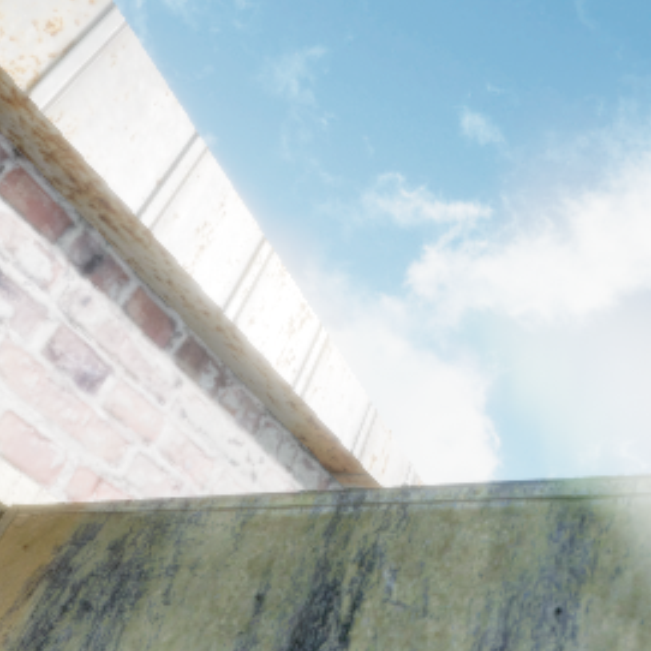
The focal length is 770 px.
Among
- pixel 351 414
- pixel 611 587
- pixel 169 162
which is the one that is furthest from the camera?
pixel 351 414

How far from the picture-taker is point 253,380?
3.65 meters

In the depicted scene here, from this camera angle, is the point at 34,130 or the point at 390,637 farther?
the point at 34,130

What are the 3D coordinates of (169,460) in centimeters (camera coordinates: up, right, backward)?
(-57, -63, -330)

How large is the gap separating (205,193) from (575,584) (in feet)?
7.99

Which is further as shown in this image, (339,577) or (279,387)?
(279,387)

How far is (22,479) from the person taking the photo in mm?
2786

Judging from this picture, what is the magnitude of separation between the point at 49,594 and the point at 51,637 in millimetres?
165

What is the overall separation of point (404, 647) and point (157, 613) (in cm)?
74

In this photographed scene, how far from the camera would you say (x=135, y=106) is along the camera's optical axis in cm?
305

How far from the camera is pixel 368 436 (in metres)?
4.02

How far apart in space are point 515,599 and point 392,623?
0.25 meters

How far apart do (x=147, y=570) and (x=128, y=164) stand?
1.59m

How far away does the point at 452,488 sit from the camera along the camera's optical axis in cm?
155

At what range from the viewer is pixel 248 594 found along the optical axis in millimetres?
1715

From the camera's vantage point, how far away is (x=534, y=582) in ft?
4.23

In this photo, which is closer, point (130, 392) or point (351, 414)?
point (130, 392)

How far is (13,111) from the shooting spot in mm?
2786

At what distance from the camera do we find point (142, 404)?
10.6ft

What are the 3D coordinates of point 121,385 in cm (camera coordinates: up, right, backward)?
(-25, -78, -316)

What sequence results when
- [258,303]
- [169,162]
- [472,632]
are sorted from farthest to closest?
[258,303]
[169,162]
[472,632]

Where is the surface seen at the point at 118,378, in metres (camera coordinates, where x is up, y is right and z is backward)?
(-0.22, -0.79, -3.15)

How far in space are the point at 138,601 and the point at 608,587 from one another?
3.95 ft
